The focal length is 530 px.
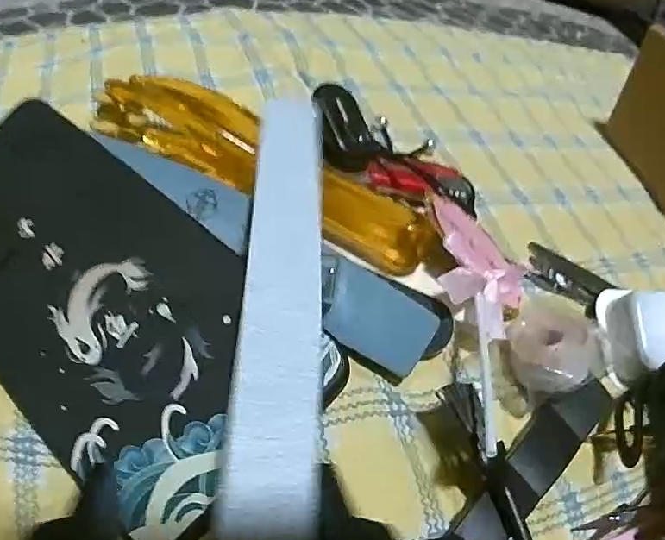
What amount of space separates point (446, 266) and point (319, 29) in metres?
0.22

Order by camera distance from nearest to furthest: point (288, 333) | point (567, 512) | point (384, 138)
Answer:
point (288, 333) < point (567, 512) < point (384, 138)

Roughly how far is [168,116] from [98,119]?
33 mm

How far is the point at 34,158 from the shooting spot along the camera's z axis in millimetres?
166

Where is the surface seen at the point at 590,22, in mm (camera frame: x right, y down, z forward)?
(327, -303, 547)

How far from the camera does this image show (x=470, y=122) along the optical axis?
29.3 cm

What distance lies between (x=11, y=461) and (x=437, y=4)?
0.46 metres

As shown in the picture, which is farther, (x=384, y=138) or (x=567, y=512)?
(x=384, y=138)

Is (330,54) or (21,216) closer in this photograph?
(21,216)

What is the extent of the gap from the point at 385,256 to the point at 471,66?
0.23 meters

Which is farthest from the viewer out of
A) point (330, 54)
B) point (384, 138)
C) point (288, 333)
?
point (330, 54)

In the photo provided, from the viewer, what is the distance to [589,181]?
0.29 m

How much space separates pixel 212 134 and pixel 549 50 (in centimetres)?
36.4

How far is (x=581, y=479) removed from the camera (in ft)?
0.53

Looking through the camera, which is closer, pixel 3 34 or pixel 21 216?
pixel 21 216

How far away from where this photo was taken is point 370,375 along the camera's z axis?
0.17 m

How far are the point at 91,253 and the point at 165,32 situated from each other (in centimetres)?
20.8

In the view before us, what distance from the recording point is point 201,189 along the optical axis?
17.7 cm

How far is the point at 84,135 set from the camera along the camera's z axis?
6.83 inches

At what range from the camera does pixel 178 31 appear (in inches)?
11.75

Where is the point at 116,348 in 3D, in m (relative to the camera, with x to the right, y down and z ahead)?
(-0.058, 0.021, 0.135)

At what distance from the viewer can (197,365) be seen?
0.13 metres

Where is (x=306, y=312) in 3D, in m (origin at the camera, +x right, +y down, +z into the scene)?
(-0.006, 0.011, 0.134)
